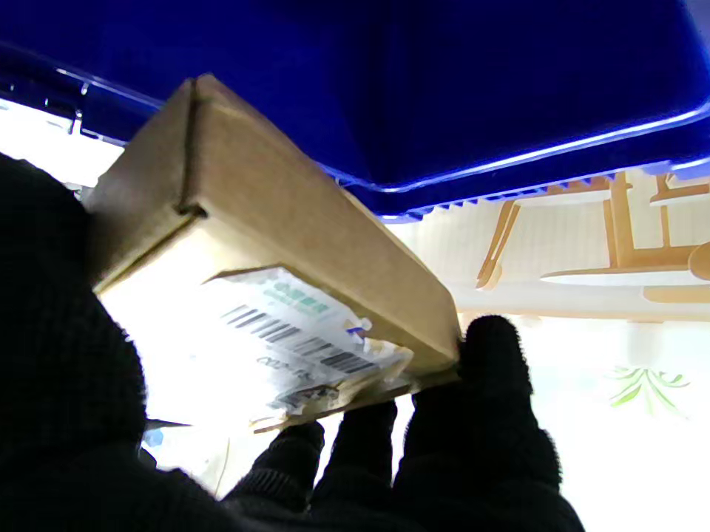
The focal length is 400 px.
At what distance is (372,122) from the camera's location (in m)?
0.255

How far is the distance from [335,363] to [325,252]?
1.48 inches

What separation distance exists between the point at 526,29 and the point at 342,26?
10.2 centimetres

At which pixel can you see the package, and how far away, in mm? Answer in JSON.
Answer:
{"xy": [285, 244], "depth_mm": 76}

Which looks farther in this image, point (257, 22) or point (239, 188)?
point (257, 22)

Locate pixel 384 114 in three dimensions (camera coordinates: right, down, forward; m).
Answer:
(0.018, -0.094, 0.258)

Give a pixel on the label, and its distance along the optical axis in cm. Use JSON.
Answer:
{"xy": [285, 339], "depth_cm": 9.6}

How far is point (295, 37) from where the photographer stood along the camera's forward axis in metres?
0.221

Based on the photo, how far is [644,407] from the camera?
17.52 inches

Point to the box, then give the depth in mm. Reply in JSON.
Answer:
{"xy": [462, 89], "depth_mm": 226}

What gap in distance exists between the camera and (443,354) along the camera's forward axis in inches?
4.53

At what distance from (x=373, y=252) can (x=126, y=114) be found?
0.141 meters

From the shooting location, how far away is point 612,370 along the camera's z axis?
0.475 metres

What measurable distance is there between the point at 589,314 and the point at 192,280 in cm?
55.1

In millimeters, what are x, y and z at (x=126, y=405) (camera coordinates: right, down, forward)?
(-35, 21, 58)

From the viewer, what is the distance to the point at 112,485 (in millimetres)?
49

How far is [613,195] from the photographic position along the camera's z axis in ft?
1.816

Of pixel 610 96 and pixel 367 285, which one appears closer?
pixel 367 285

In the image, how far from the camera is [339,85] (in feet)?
0.788

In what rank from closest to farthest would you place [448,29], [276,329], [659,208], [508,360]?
[276,329] → [508,360] → [448,29] → [659,208]
